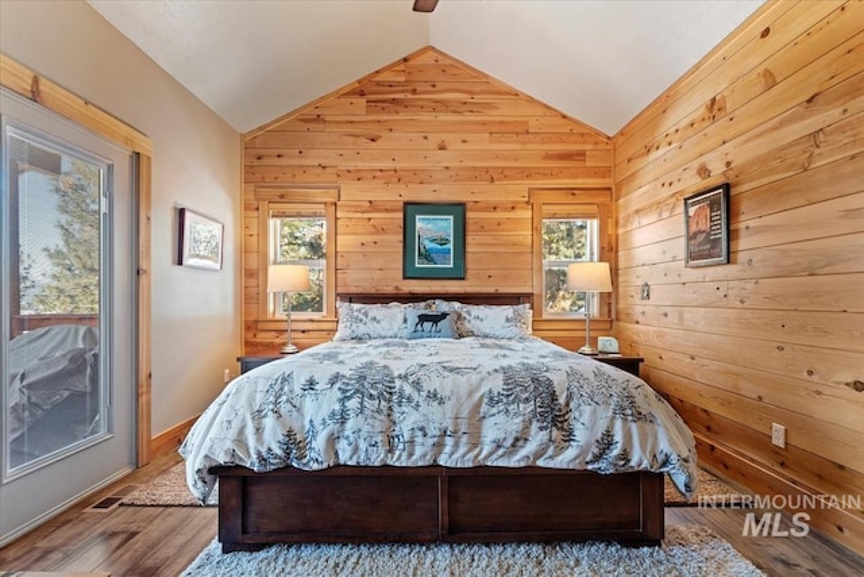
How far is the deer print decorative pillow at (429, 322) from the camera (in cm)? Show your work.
Opposite edges: (406, 324), (456, 324)
Physical size: about 36.9 cm
Apparent size = 456 - 406 = 50 px
Focal length: about 470 px
Depth = focal length * physical size / apparent size = 470 * 36.9 / 50 = 346.9 cm
